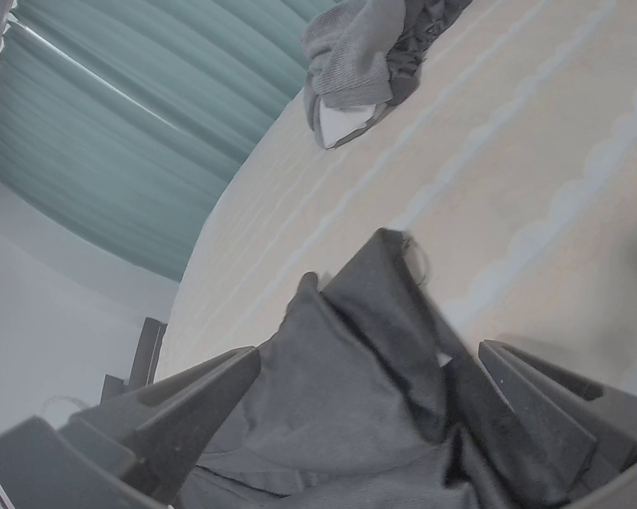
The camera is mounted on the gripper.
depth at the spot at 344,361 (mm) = 135
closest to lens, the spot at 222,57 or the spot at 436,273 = spot at 436,273
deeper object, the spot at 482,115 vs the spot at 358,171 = spot at 358,171
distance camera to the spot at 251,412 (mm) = 203
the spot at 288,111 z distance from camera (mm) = 943
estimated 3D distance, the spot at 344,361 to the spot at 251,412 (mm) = 132
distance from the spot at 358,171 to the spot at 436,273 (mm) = 150
